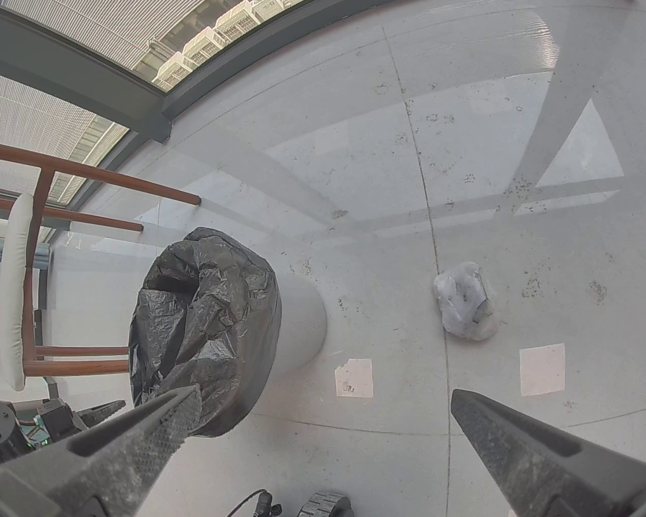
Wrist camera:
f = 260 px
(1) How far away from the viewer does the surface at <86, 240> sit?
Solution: 1180 mm or so.
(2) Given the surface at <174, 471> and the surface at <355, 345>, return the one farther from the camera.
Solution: It would be the surface at <174, 471>.
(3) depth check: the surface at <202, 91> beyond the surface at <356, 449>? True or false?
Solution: True.
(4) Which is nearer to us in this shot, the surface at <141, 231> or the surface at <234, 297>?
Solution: That would be the surface at <234, 297>.
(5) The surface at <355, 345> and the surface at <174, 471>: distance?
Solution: Straight line: 804 mm.
